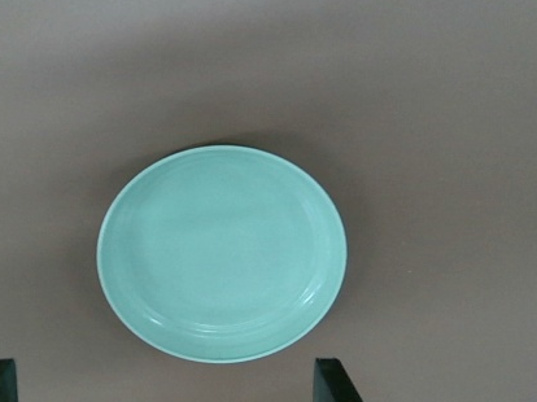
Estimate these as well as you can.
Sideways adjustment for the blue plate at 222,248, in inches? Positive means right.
+1.2
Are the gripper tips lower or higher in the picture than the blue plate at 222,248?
lower
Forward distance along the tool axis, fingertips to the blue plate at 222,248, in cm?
25.3
